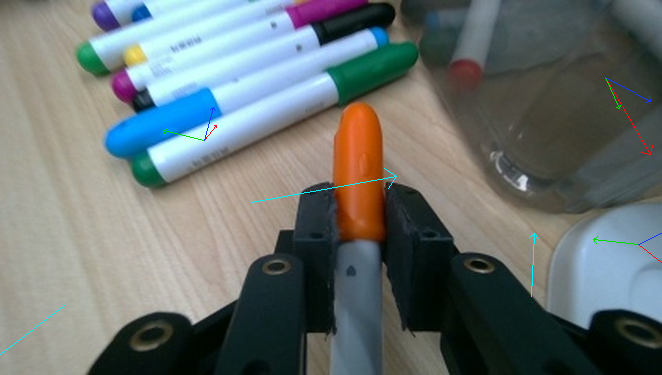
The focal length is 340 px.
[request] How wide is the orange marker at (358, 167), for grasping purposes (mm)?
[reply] Roughly 16 mm.
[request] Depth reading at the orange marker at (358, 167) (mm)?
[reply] 101 mm, roughly.
